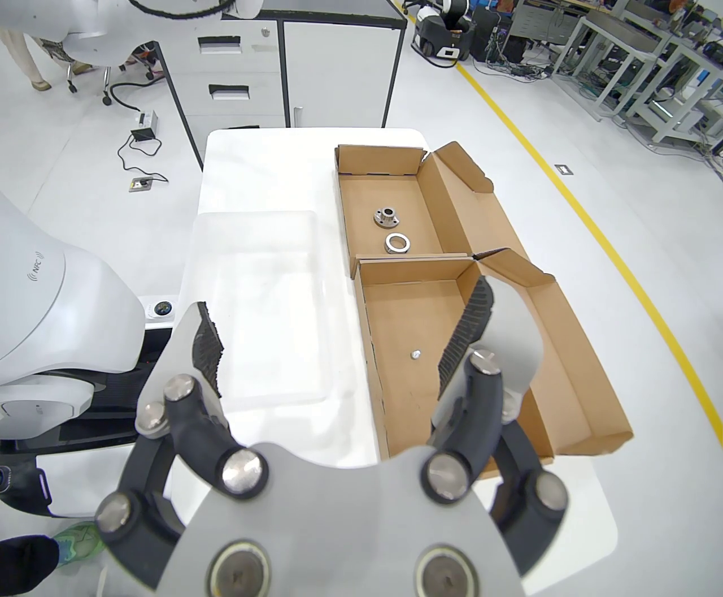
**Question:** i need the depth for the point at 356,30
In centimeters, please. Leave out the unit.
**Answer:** 77.9

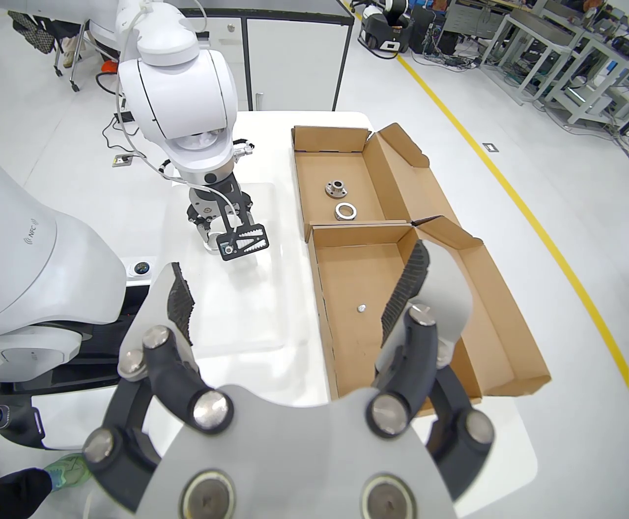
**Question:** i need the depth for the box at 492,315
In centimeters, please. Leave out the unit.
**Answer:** 50.7

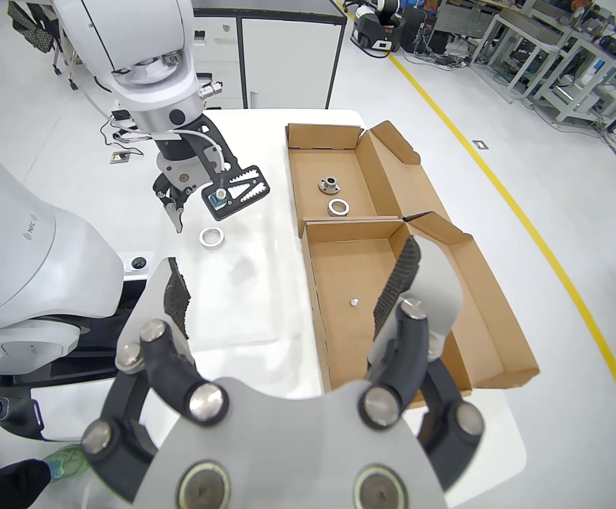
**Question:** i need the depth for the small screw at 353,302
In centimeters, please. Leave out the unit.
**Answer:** 43.5

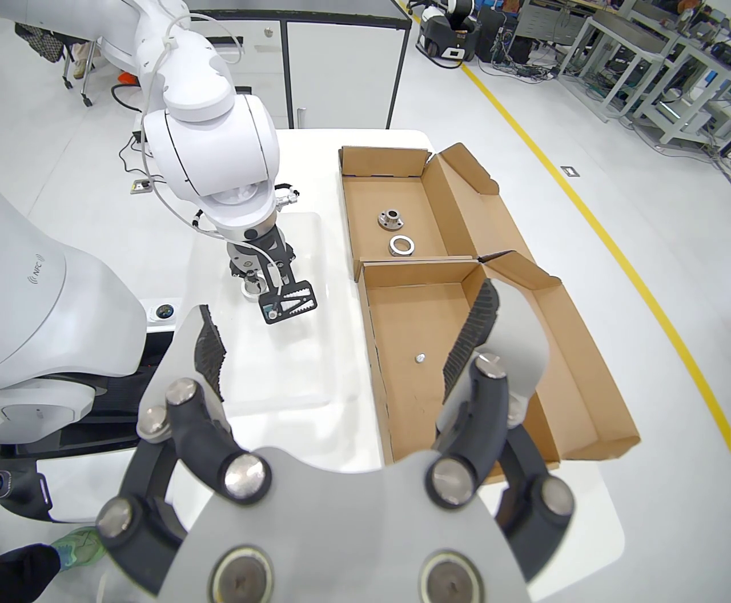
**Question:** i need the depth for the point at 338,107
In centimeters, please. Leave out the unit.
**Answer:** 97.0

